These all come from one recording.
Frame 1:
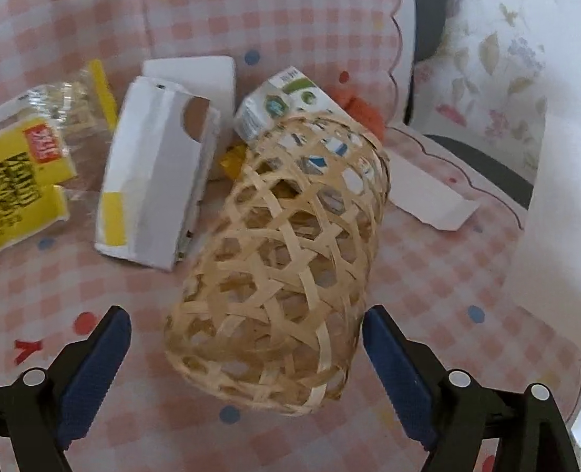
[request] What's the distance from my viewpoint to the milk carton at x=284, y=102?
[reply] 23.0 centimetres
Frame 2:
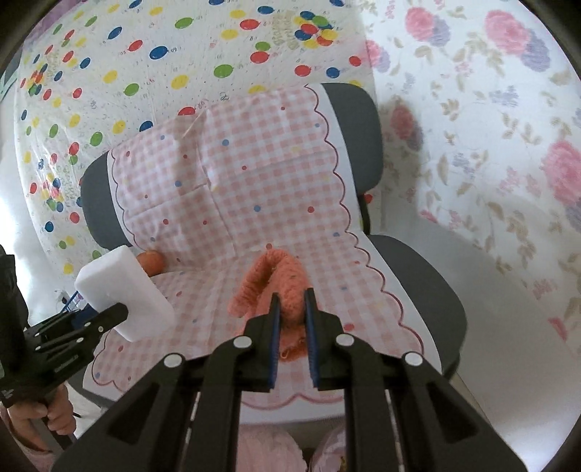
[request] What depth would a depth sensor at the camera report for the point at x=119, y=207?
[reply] 45.1 centimetres
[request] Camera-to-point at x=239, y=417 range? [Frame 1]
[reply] 13.2 centimetres
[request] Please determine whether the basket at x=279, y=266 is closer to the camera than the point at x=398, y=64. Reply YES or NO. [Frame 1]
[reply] YES
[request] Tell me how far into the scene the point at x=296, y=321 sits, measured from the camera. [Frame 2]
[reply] 10.2 centimetres
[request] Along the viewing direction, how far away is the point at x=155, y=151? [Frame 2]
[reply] 41.1 centimetres
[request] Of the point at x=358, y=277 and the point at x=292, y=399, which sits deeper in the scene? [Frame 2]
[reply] the point at x=358, y=277
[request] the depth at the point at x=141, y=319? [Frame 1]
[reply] 16.1 centimetres
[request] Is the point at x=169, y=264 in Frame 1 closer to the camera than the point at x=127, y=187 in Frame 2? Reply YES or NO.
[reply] YES
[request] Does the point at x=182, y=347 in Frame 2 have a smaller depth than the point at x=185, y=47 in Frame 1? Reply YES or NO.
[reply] NO
